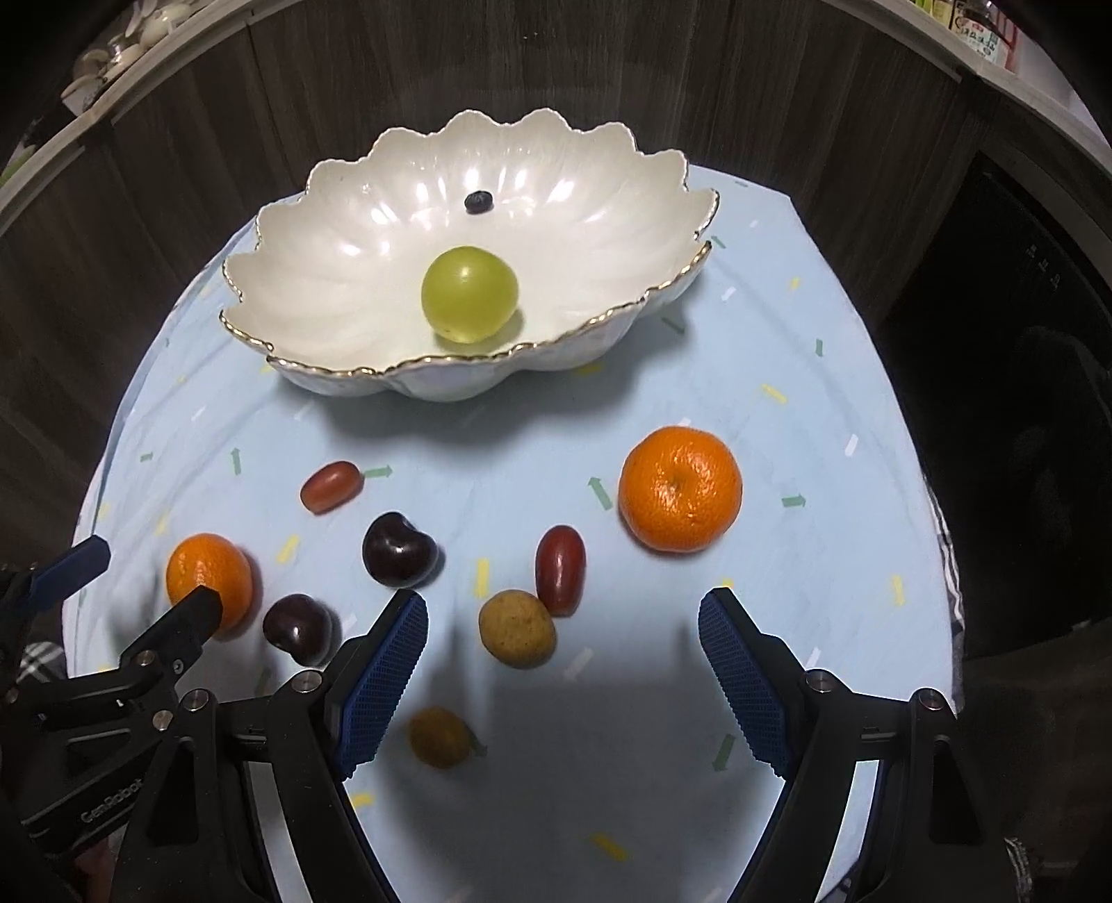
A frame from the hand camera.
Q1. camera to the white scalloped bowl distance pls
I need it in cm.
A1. 25.9 cm

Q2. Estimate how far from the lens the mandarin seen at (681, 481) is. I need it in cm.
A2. 14.7 cm

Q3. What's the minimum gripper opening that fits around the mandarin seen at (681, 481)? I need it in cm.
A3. 4.6 cm

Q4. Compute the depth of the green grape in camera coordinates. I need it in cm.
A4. 18.0 cm

